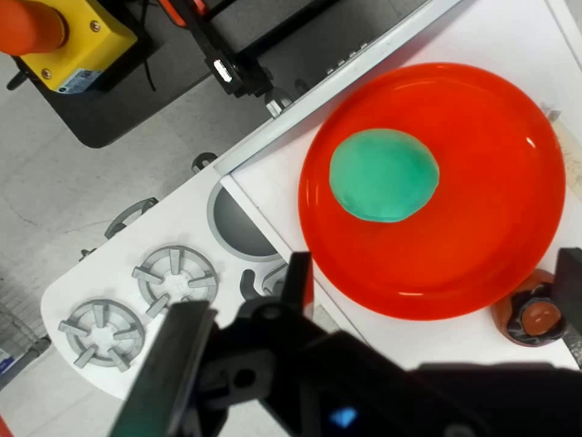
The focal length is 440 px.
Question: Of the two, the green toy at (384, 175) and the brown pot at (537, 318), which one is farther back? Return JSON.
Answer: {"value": "brown pot"}

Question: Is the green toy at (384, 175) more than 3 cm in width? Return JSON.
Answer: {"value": true}

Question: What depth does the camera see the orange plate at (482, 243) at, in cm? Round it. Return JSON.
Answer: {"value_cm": 33}

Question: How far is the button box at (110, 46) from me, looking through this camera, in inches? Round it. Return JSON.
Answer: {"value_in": 14}

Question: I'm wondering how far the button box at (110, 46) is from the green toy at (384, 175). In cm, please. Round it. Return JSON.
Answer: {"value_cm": 25}

